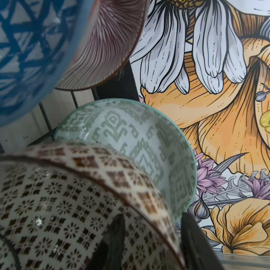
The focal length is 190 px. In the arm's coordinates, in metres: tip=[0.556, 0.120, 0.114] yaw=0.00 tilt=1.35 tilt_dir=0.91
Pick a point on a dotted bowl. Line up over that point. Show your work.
Dotted bowl: at (37, 200)
Where the gripper would land: (33, 221)
Error right in the picture ~ -0.004 m
Error up in the picture ~ 0.011 m
Picture right, in the arm's axes = (cos(yaw), sin(yaw)) = (cos(0.00), sin(0.00)) = (1.000, 0.000)
Picture up, in the arm's axes = (-sin(yaw), cos(yaw)) = (0.000, 1.000)
Move = error right * picture right + error up * picture up = -0.004 * (1.000, 0.000) + 0.011 * (0.000, 1.000) = (-0.004, 0.011) m
Target = tip + move = (0.556, 0.120) + (-0.004, 0.011) = (0.552, 0.131) m
Length of the move = sqrt((-0.004)**2 + 0.011**2) = 0.012 m
Lined up before the move (within 0.02 m)? 0.012 < 0.02, so yes
